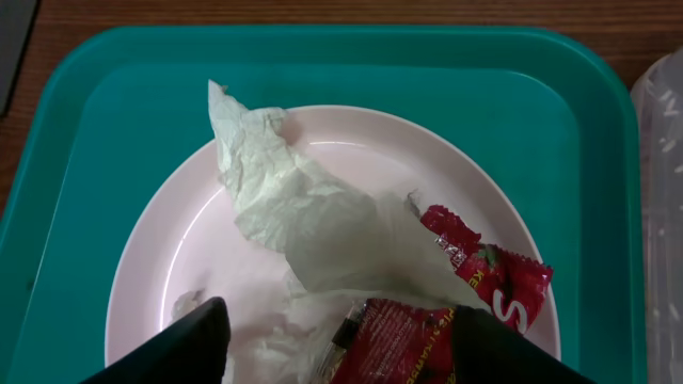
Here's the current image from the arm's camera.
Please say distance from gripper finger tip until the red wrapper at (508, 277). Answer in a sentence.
The gap is 75 mm.
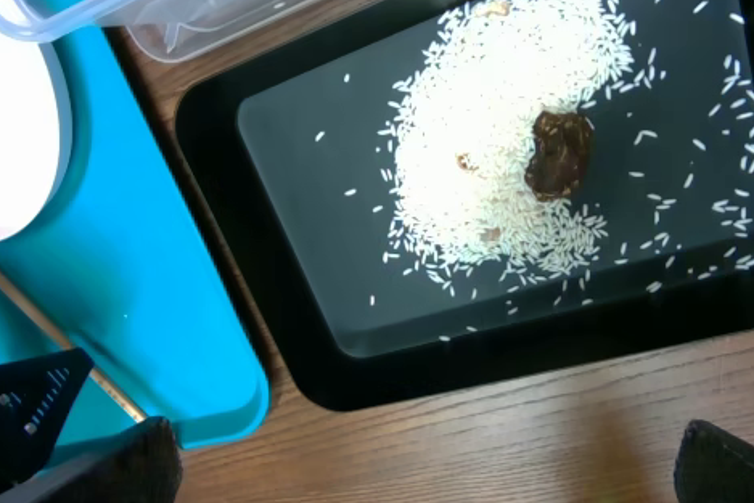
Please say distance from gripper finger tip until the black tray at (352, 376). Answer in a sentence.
The gap is 232 mm.
